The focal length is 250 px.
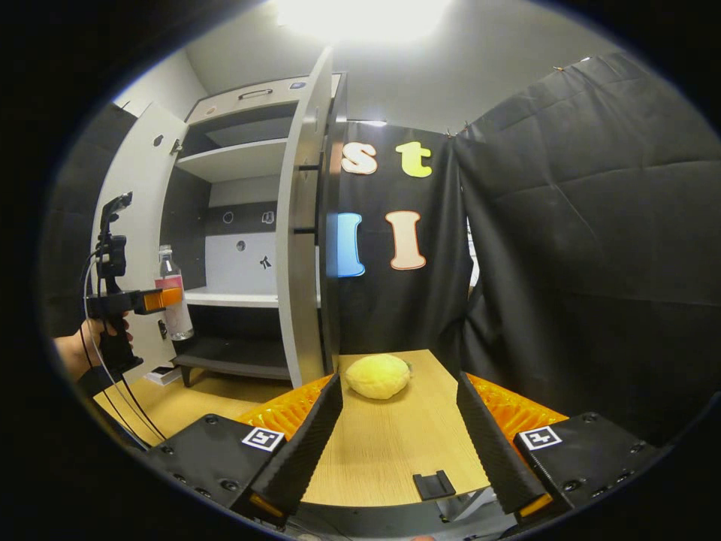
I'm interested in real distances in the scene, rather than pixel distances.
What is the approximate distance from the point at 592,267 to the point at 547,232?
0.201 m

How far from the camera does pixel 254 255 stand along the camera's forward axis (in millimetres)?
741

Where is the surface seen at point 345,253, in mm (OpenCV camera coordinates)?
(-56, -71, 897)

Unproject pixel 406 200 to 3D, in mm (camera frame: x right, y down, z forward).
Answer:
(200, -358, 1029)

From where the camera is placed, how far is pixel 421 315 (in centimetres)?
100.3

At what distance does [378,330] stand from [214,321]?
26.49 inches

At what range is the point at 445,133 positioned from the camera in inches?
45.51

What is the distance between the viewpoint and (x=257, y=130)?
0.639 m

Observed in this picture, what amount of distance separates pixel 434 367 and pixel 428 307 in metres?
0.308

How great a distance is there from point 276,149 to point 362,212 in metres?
0.517

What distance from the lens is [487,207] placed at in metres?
0.859

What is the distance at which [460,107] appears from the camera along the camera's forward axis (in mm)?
1308

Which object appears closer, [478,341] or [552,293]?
[552,293]

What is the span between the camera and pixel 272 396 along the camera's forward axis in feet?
1.951

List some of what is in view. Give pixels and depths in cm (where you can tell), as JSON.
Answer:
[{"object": "bottle", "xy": [180, 323]}, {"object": "wooden table", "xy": [383, 450], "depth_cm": 38.8}, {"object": "cabinet", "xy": [232, 158], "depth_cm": 55.2}]

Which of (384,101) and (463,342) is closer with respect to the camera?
(463,342)

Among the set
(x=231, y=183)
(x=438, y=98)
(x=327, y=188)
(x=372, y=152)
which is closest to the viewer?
(x=327, y=188)

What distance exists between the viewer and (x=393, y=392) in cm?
58.7
